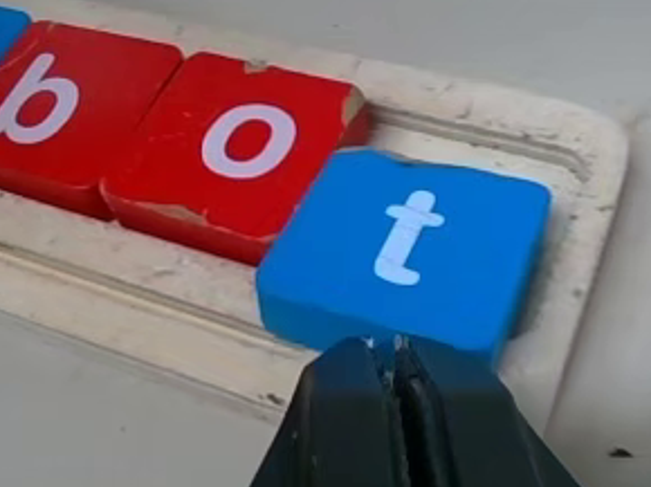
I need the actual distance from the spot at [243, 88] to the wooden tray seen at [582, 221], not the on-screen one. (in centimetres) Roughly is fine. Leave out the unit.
5
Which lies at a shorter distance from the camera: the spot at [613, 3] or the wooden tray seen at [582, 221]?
wooden tray seen at [582, 221]
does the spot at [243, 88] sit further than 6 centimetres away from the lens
Yes.
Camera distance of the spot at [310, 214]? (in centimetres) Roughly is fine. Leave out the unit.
12
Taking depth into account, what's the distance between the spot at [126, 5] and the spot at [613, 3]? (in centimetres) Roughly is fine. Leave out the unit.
9
